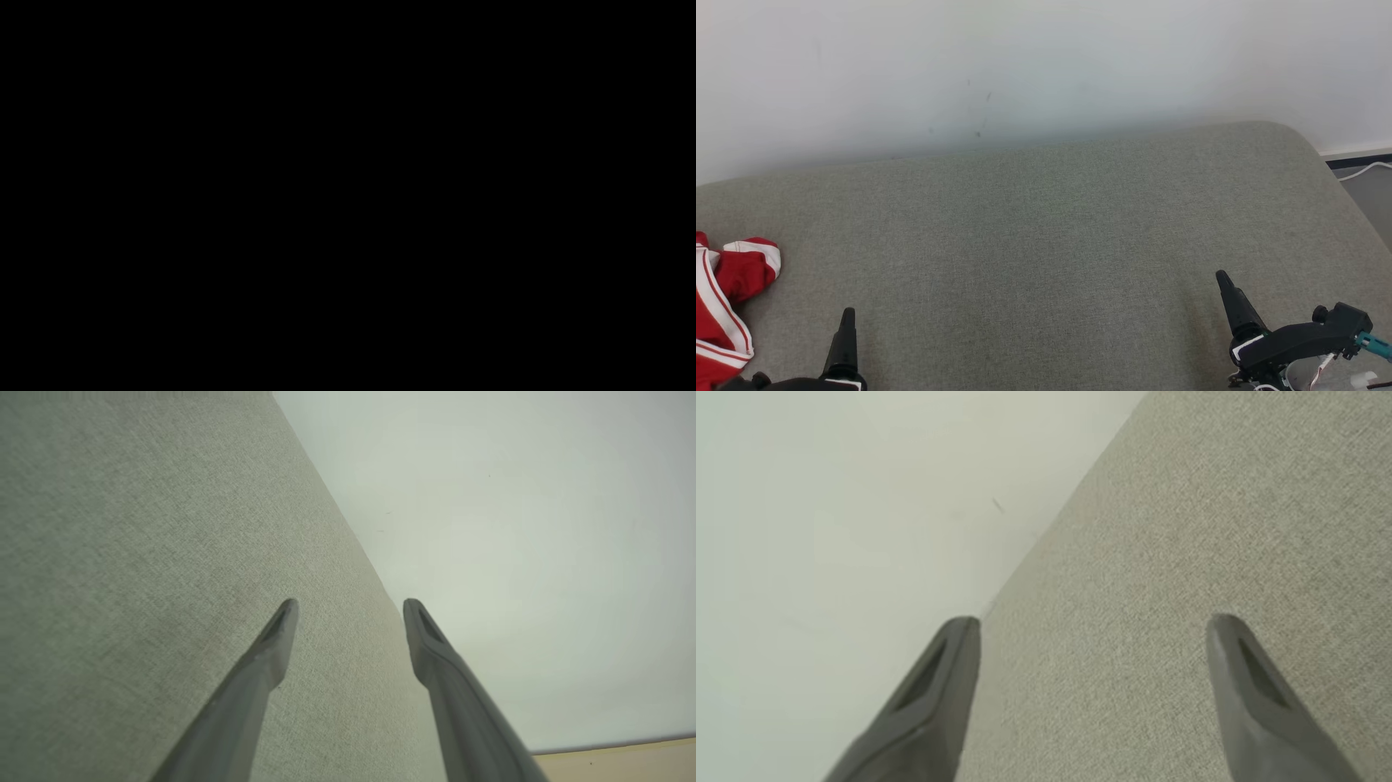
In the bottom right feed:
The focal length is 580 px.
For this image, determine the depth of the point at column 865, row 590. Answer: 710 mm from the camera.
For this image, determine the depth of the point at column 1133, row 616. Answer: 272 mm from the camera.
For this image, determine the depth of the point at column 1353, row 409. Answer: 203 mm from the camera.
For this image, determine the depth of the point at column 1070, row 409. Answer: 584 mm from the camera.
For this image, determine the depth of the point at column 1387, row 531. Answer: 170 mm from the camera.
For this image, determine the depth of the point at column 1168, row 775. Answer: 213 mm from the camera.
